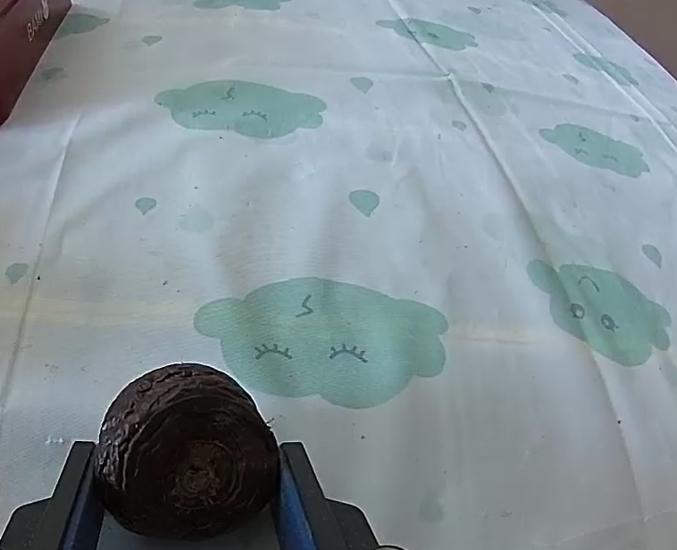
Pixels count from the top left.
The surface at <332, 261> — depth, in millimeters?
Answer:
Looks like 177 millimeters.
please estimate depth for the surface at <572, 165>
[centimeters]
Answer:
That's 25.1 centimeters.
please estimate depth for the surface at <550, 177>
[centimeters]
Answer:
Roughly 23.8 centimeters from the viewpoint.
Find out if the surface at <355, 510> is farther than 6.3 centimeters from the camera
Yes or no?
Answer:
Yes.
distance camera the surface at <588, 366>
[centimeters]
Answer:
It's about 16.8 centimeters away.
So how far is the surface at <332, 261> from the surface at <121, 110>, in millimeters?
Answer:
Straight line: 119 millimeters.
